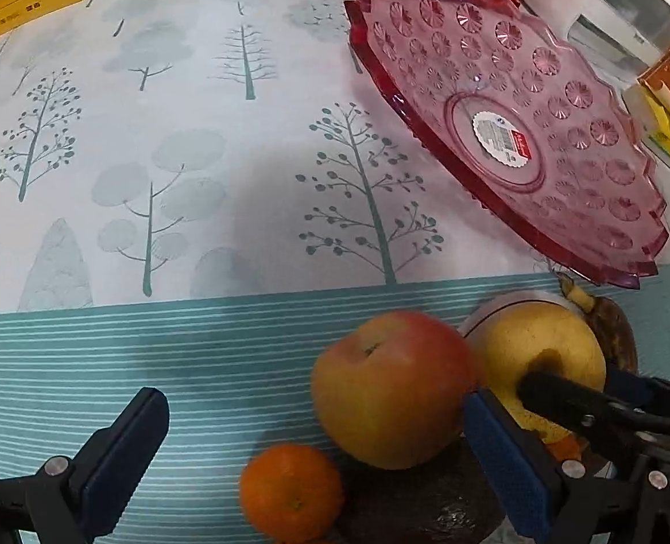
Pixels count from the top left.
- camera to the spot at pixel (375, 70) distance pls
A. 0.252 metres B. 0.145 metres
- B. 0.145 metres
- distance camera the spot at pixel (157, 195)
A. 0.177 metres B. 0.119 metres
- A. 0.177 metres
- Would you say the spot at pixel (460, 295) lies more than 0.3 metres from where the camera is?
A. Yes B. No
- B. No
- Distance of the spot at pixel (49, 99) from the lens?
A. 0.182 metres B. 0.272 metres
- A. 0.182 metres
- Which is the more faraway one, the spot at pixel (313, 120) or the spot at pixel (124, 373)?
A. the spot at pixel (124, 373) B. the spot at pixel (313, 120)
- B. the spot at pixel (313, 120)
